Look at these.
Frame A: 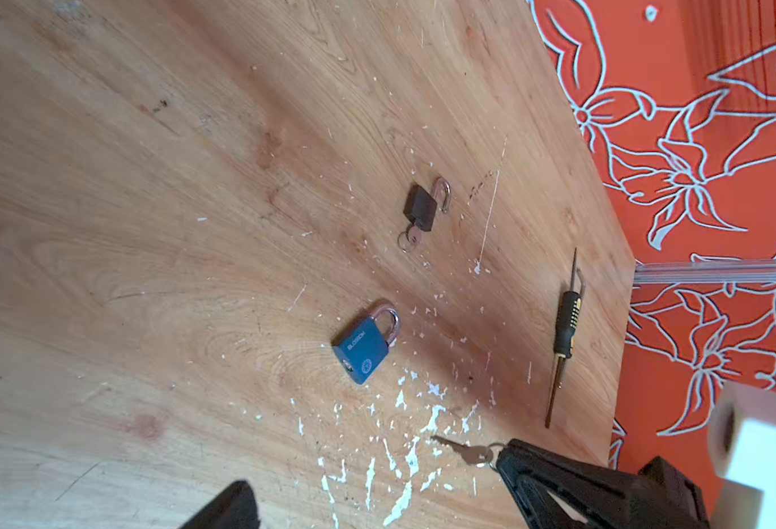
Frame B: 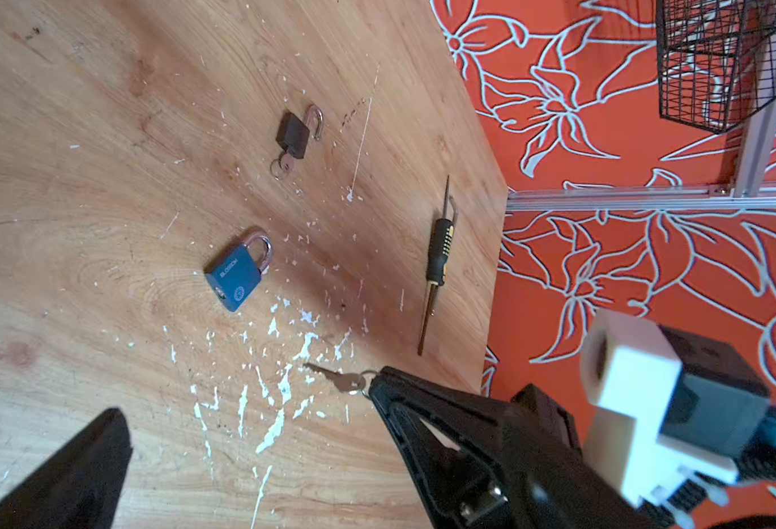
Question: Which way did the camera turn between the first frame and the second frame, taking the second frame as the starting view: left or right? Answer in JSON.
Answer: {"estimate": "left"}

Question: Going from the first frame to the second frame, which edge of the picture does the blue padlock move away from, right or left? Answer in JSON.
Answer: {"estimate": "right"}

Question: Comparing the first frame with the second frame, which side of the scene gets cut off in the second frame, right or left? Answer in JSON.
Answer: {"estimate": "left"}

